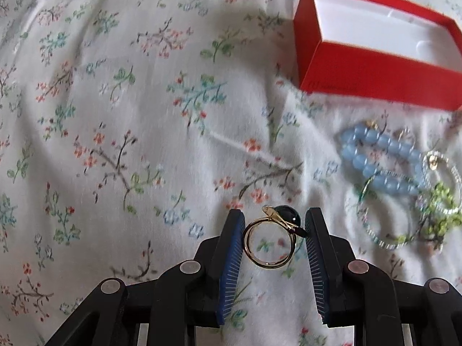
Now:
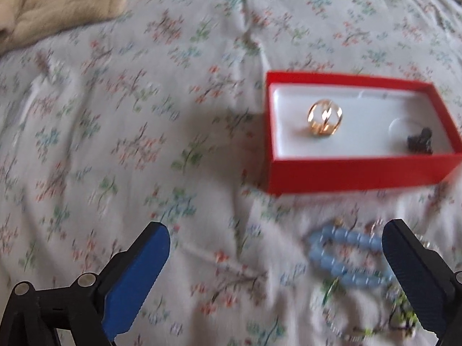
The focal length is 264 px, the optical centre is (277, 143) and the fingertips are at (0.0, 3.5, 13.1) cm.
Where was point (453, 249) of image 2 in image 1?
out of view
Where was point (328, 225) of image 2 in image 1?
[360, 126]
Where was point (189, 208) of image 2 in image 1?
[218, 95]
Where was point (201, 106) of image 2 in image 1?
[232, 6]
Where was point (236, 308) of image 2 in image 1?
[266, 205]
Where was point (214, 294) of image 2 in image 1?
[242, 189]
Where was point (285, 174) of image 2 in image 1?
[329, 59]
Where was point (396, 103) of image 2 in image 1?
[421, 29]
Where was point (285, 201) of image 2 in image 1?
[317, 99]
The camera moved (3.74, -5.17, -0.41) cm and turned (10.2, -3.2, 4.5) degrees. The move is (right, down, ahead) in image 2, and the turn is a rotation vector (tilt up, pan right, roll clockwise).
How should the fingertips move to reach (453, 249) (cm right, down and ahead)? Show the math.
Match in image 1: out of view, so can't triangulate
Depth by eye ≈ 19.8 cm
Right of the camera ≈ 17.0 cm
Down from the camera ≈ 10.2 cm
From the fingertips = (right, down, depth) − fingertips = (17.0, 10.2, 19.8) − (0.0, 3.5, 13.1) = (17.0, 6.7, 6.7) cm
If I closed now, would that point be between the fingertips? no
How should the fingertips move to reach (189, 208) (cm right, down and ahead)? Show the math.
Match in image 1: (218, 95)
Lens distortion: too large to triangulate
Depth by eye ≈ 20.3 cm
Right of the camera ≈ -7.2 cm
Down from the camera ≈ 5.4 cm
From the fingertips = (right, down, depth) − fingertips = (-7.2, 5.4, 20.3) − (0.0, 3.5, 13.1) = (-7.2, 1.9, 7.2) cm
If I closed now, would that point be between the fingertips? no
